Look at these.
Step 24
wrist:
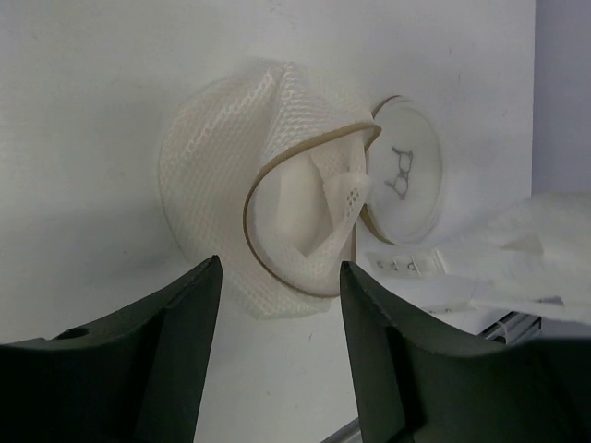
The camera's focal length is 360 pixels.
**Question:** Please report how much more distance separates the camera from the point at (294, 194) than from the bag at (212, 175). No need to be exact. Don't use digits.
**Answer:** five centimetres

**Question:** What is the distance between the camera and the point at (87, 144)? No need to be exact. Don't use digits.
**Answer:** twenty-one centimetres

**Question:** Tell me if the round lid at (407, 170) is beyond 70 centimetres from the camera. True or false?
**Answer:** false

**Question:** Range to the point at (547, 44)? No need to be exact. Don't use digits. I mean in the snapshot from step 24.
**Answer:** sixty-four centimetres

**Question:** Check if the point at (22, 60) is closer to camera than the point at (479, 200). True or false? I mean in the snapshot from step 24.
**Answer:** true

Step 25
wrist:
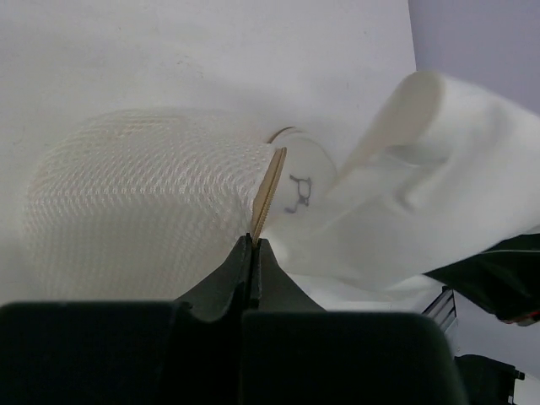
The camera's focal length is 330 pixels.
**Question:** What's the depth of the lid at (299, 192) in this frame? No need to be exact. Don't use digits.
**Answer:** thirty-six centimetres

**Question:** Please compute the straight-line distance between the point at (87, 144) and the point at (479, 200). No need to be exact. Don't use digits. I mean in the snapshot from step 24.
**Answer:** fifty centimetres

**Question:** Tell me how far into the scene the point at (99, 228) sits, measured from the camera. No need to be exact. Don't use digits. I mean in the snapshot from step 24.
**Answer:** twenty-one centimetres

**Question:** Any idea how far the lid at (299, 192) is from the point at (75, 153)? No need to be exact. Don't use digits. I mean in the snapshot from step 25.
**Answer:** twenty-two centimetres

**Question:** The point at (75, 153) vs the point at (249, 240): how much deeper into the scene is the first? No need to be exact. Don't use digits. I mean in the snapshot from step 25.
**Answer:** eight centimetres

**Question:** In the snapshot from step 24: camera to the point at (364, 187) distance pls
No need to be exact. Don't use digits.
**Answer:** twenty-eight centimetres

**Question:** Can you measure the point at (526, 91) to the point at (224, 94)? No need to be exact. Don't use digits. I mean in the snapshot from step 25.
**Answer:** fifty-nine centimetres

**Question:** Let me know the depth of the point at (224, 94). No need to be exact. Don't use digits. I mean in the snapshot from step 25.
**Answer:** thirty-one centimetres

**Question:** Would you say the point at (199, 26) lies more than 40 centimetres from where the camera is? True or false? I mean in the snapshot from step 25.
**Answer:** false

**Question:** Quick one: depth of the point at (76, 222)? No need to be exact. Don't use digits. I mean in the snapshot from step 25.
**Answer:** twenty-one centimetres

